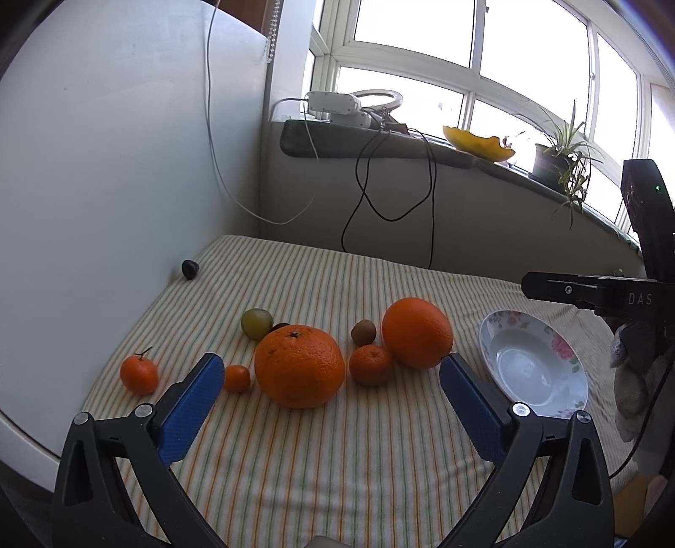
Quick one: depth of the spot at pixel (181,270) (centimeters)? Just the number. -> 33.0
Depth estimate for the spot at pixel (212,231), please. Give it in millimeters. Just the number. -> 402
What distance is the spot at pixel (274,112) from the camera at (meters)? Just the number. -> 0.486
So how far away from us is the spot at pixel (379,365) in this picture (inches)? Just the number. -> 8.5
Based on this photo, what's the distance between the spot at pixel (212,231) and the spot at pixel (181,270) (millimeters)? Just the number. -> 101
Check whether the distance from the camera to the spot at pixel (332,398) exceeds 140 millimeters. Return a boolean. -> true
